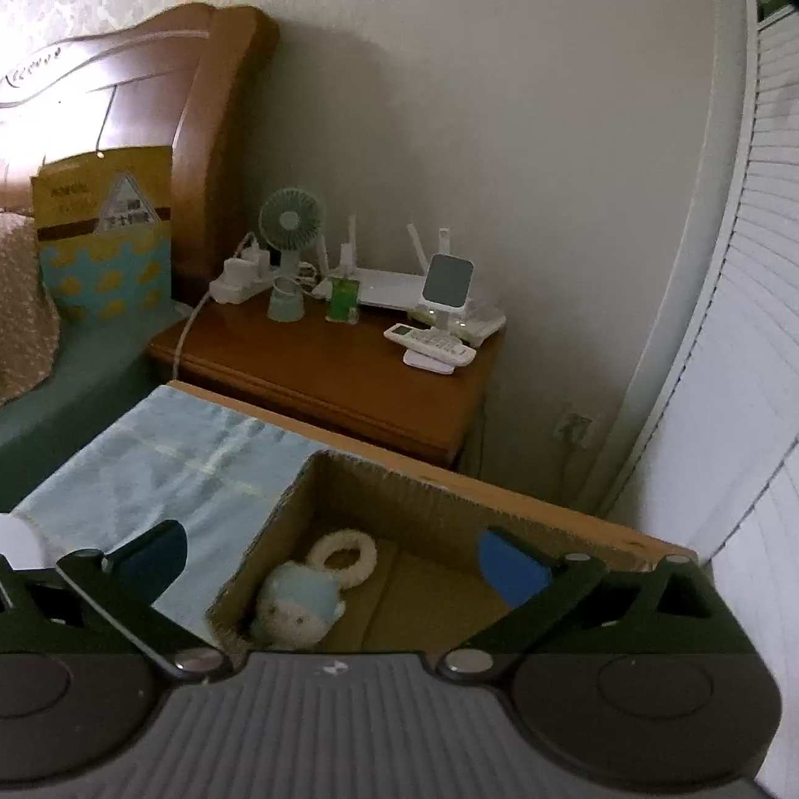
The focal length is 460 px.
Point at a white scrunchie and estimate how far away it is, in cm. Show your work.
Pixel: (345, 539)
Opposite edges: (321, 537), (370, 573)
Apparent size = sqrt((370 - 321)**2 + (573 - 537)**2) = 61 px
True size ~ 4.0 cm
Distance = focal length * true size / apparent size = 460 * 4.0 / 61 = 30.2 cm
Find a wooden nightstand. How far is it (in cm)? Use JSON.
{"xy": [342, 378], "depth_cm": 60.2}
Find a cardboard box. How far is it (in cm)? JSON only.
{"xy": [424, 597], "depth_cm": 28.2}
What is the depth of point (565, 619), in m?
0.066
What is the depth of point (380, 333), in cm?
71.0
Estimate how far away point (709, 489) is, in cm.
41.8
